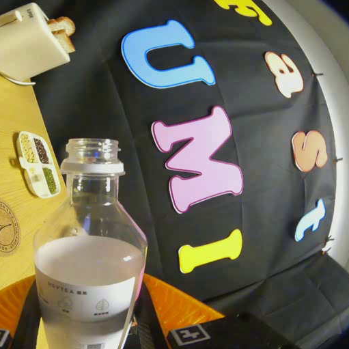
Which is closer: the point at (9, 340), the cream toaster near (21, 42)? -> The point at (9, 340)
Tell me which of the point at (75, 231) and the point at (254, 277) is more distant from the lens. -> The point at (254, 277)
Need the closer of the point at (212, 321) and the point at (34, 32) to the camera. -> The point at (212, 321)
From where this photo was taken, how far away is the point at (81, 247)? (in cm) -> 8.6 cm
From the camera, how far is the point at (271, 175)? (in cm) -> 85.6 cm
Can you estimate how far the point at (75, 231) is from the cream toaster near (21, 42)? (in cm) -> 40.4 cm
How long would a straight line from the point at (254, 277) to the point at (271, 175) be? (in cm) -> 55.5 cm
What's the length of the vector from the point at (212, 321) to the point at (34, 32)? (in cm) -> 46.8 cm
